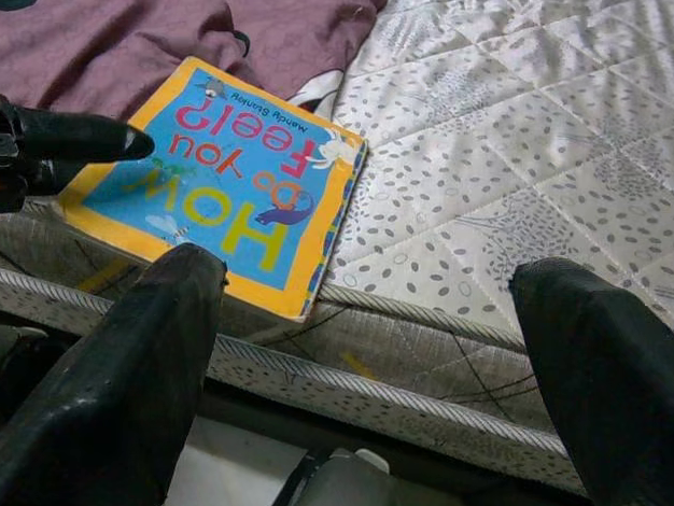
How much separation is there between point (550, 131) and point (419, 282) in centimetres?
21.1

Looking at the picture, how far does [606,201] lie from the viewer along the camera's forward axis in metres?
0.353

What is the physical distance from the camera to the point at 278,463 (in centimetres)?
62.0

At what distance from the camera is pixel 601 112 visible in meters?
0.418

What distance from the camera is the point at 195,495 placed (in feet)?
1.952

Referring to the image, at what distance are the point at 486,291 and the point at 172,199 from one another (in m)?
0.223

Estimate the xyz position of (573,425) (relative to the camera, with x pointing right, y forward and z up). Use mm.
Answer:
(42, 79, -31)

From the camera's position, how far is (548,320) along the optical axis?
0.085 metres

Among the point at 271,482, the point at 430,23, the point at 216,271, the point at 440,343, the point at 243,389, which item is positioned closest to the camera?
the point at 216,271

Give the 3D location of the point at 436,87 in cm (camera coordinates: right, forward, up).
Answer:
(9.9, 43.5, 16.4)

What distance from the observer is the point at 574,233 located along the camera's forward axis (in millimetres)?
334

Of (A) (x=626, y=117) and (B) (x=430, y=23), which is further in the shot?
(B) (x=430, y=23)

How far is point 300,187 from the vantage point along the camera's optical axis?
0.331 m

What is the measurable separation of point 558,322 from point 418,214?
0.265 m

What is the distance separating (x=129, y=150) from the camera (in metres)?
0.263

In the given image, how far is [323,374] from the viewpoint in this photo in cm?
33.1

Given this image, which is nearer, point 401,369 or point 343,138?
point 401,369

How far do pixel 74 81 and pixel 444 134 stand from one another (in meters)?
0.303

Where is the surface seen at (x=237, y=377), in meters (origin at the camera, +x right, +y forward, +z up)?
(-0.093, 0.408, -0.116)

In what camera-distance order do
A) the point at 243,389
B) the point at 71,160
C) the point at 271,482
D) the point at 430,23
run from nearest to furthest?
the point at 71,160, the point at 243,389, the point at 430,23, the point at 271,482

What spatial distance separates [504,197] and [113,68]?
0.328m

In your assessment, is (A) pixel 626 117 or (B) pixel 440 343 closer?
(B) pixel 440 343

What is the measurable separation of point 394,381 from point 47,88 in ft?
1.080
